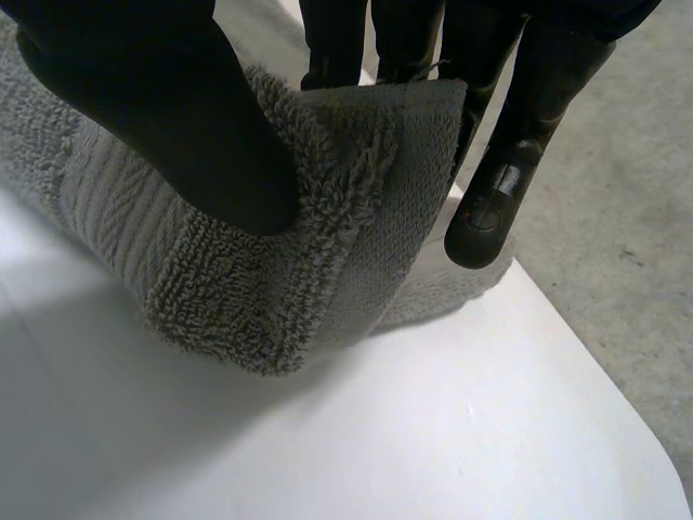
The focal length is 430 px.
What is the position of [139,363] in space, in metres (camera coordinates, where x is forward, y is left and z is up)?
(0.132, 0.064, -0.033)

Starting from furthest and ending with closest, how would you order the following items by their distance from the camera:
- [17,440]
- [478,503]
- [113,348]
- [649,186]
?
[649,186] → [478,503] → [113,348] → [17,440]

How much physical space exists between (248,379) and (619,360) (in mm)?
543

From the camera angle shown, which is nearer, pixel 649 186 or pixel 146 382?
pixel 146 382

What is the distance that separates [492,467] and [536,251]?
1.265 feet

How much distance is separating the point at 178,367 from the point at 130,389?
0.057 feet

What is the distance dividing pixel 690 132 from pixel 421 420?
0.47 m

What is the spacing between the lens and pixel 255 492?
13.4 centimetres

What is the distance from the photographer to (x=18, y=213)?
0.13 m

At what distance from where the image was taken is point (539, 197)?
543 mm

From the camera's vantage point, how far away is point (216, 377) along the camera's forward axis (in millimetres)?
148

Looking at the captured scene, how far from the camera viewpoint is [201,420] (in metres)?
0.14

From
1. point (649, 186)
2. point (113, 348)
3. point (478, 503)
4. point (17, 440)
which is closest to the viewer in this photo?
point (17, 440)

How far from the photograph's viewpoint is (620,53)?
47.4 centimetres

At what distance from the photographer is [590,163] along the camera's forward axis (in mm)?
508

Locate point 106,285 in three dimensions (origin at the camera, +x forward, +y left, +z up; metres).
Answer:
(0.140, 0.078, -0.010)

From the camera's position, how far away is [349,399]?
0.19m

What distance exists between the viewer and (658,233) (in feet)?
1.60

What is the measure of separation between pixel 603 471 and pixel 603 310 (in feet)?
0.81

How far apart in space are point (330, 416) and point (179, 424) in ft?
0.21

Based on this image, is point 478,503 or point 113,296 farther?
point 478,503

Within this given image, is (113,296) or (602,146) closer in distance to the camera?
(113,296)

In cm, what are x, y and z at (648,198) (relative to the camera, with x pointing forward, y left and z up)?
(48.7, -35.2, 6.6)
